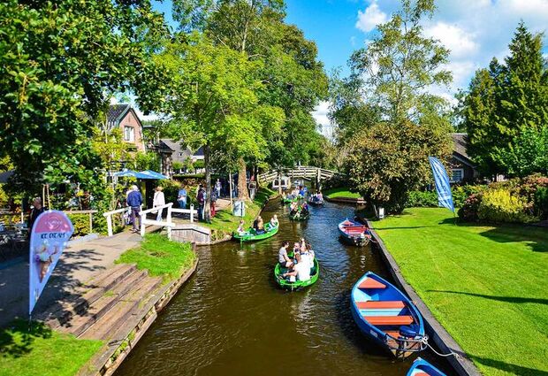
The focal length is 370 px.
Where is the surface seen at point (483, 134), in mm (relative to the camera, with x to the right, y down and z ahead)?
(20198, -5103, 35625)

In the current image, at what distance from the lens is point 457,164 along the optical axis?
45375mm

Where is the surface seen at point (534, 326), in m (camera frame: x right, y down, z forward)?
(7.13, 3.80, 10.15)

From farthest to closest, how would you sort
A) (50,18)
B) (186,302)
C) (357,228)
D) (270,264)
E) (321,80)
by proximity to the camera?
(321,80), (357,228), (270,264), (186,302), (50,18)

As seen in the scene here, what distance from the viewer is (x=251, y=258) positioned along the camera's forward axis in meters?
20.2

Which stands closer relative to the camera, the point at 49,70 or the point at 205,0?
the point at 49,70

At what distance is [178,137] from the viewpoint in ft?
72.8

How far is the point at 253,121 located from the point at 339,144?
43.1 meters

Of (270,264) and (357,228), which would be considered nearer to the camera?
(270,264)

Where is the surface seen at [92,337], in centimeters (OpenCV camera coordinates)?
(-473, 389, 965)

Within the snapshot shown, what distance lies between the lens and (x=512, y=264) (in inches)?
597

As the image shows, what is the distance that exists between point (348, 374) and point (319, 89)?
33052mm

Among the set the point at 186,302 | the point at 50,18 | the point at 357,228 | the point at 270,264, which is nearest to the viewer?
the point at 50,18

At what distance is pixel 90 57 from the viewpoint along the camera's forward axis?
729 cm

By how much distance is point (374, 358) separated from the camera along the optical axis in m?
10.4

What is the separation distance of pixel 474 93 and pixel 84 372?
41769 mm

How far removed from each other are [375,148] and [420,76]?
15.8 meters

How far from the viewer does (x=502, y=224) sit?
71.9 feet

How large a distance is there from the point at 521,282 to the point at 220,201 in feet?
91.0

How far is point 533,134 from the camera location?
2744cm

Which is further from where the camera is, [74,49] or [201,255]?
[201,255]

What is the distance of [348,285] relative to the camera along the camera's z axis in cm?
1641

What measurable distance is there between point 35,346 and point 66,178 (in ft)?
14.1
